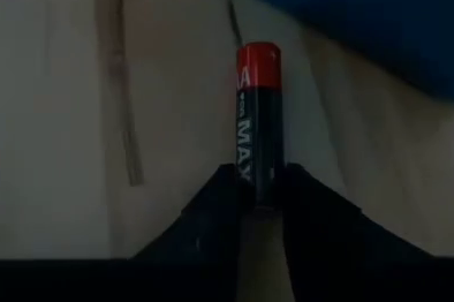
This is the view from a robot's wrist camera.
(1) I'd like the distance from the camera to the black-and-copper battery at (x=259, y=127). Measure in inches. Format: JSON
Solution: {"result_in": 3.8}
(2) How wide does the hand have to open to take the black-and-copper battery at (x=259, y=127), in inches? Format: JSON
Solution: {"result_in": 0.5}
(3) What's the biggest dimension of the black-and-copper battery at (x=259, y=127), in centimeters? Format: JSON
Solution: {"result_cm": 4.5}
